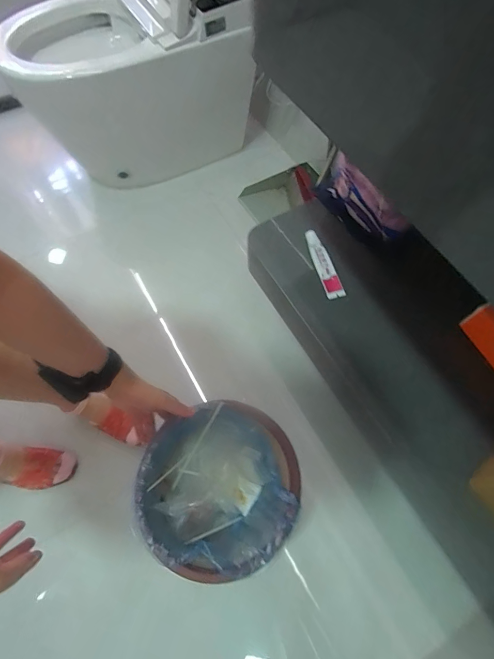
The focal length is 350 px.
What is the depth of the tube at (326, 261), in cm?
56.8
